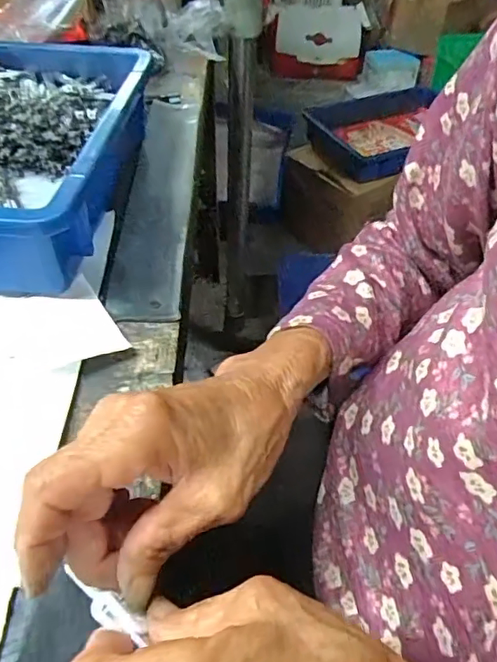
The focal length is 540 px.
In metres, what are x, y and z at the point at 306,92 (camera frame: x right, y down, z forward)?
(0.274, -1.130, 2.515)

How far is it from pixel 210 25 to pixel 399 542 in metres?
0.72

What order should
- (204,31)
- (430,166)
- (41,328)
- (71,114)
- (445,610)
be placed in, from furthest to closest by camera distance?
(204,31), (71,114), (41,328), (430,166), (445,610)

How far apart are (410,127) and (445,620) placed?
62.47 inches

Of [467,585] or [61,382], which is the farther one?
[61,382]

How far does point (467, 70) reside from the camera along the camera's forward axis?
267 millimetres

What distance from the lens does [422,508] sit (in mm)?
231

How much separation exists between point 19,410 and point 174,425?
6.30 inches

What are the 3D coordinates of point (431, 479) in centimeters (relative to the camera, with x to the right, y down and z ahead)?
(7.6, 6.1, 22.4)

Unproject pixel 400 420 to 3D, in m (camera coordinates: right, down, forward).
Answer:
(0.072, 0.042, 0.253)

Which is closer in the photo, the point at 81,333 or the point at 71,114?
the point at 81,333

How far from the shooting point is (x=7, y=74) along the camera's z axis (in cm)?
52.0

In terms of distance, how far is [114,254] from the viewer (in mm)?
421

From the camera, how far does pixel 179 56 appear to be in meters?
0.75

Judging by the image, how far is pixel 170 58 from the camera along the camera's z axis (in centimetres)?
74.6

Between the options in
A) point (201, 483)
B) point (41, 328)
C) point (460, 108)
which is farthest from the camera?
point (41, 328)

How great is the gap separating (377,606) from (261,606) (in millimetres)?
96

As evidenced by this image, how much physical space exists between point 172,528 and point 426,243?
22.4 centimetres

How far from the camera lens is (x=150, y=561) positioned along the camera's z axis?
0.21 metres

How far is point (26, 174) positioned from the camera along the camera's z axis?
479 millimetres

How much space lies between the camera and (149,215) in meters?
0.47

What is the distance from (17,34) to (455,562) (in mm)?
619
